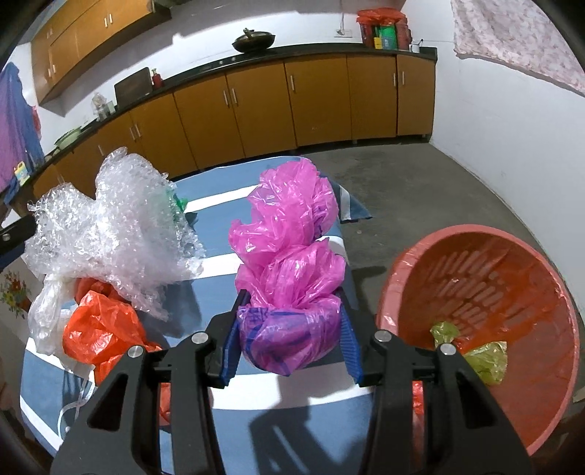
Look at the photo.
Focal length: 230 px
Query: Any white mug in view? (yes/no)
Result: no
Query: What distance separates point column 176, row 77 from the camera? Reply in plain English.
Result: About 139.5 cm.
Query: If I drew a straight line from the crinkled pink plastic bag near column 288, row 234 to point column 418, row 268, how long would it be? Reply in plain English.
Result: Approximately 15.7 cm.
Query: What distance separates point column 458, row 237 from the camera? Reply in plain English.
Result: About 21.0 cm from the camera.
